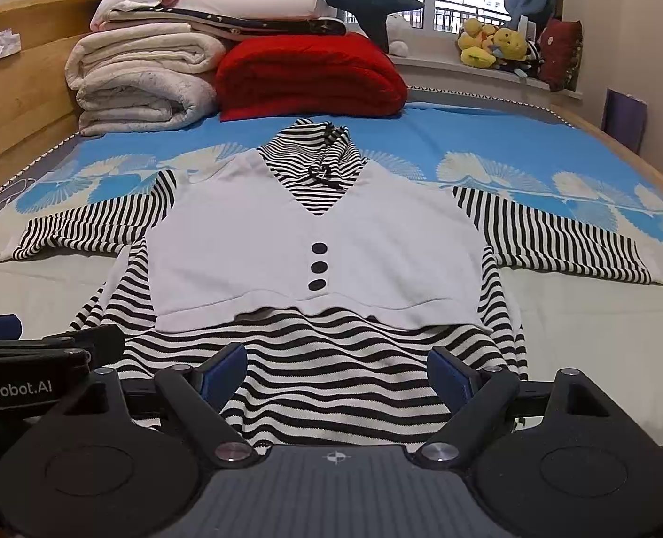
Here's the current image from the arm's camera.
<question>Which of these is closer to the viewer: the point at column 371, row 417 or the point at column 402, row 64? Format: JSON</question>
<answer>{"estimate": "point at column 371, row 417"}</answer>
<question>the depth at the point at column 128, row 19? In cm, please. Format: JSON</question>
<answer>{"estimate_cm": 82.2}</answer>
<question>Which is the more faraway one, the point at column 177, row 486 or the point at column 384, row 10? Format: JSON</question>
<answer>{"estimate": "point at column 384, row 10"}</answer>
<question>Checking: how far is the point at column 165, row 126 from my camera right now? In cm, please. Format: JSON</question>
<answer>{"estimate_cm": 96.6}</answer>
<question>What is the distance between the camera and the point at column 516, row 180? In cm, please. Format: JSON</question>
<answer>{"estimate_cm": 68.8}</answer>
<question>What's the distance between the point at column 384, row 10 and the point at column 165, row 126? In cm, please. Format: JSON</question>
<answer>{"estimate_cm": 81.2}</answer>
